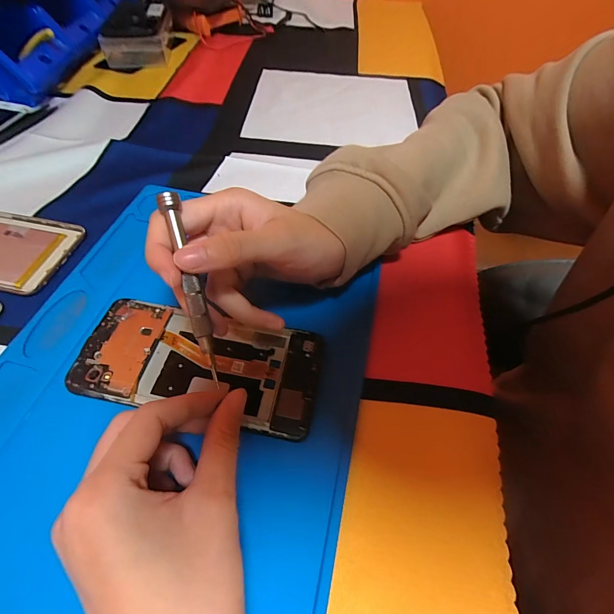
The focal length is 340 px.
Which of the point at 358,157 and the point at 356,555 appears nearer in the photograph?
the point at 356,555

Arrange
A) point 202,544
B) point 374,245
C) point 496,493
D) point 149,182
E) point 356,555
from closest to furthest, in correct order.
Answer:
point 202,544 < point 356,555 < point 496,493 < point 374,245 < point 149,182

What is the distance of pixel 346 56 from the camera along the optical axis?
2.128ft

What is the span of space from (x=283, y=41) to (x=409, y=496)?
0.694 metres

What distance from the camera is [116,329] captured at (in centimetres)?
22.1

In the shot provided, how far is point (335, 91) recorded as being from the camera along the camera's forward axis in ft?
1.519

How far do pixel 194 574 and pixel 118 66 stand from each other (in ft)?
2.030

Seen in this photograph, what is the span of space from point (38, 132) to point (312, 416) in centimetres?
42.1

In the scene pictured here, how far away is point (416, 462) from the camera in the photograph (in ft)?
0.628

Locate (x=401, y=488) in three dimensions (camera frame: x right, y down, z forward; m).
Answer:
(0.050, 0.097, 0.184)

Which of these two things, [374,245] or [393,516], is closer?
[393,516]

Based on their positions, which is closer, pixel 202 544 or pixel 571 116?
pixel 202 544

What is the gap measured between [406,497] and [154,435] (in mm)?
132

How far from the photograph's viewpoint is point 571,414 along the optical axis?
331 mm

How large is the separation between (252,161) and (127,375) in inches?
9.89

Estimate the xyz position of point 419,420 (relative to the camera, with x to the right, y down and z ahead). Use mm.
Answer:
(66, 67, 205)

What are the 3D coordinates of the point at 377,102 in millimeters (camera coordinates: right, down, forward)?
(91, -266, 451)

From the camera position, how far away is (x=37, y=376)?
0.672 feet

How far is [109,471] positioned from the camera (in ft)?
0.412

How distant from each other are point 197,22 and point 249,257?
581mm

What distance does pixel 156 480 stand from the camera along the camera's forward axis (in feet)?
0.543

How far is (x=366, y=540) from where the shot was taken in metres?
0.170

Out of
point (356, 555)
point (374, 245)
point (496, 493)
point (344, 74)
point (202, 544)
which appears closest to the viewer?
point (202, 544)
